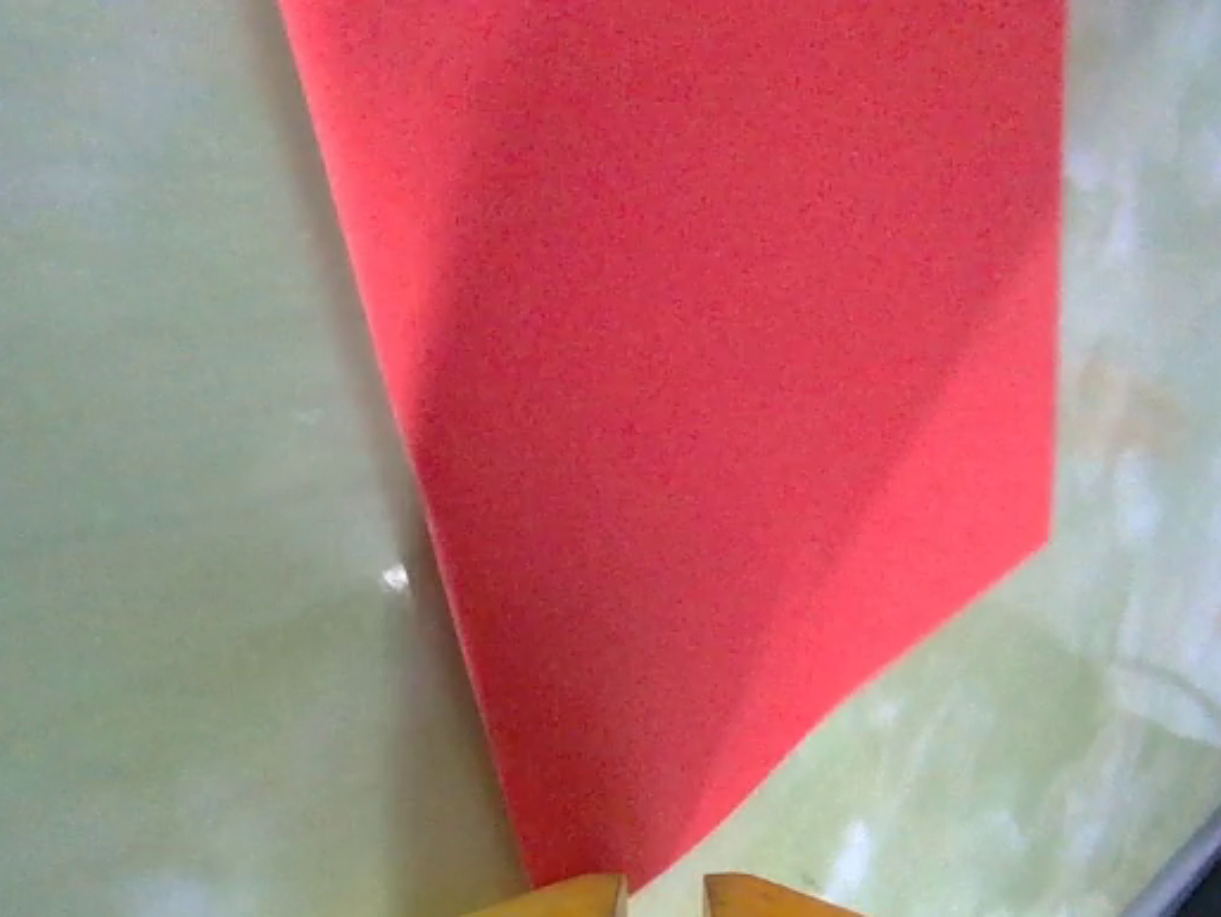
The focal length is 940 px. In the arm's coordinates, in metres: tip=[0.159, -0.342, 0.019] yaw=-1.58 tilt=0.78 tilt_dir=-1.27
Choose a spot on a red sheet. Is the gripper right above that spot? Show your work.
Red sheet: at (709, 267)
Going straight down, the gripper lands at: (635, 843)
Error right in the picture ≈ 0.007 m
Error up in the picture ≈ 0.057 m
Picture right, in the arm's axes = (cos(yaw), sin(yaw)) = (cos(-1.58), sin(-1.58)) = (-0.009, -1.000)
Picture up, in the arm's axes = (-sin(yaw), cos(yaw)) = (1.000, -0.009)
Move = error right · picture right + error up · picture up = 0.007 · (-0.009, -1.000) + 0.057 · (1.000, -0.009) = (0.057, -0.008) m
Target = tip + move = (0.159, -0.342) + (0.057, -0.008) = (0.216, -0.350) m
Distance to move = √(0.057² + (-0.008)²) = 0.058 m
Lined up (within 0.02 m)? 0.058 ≥ 0.02, so no
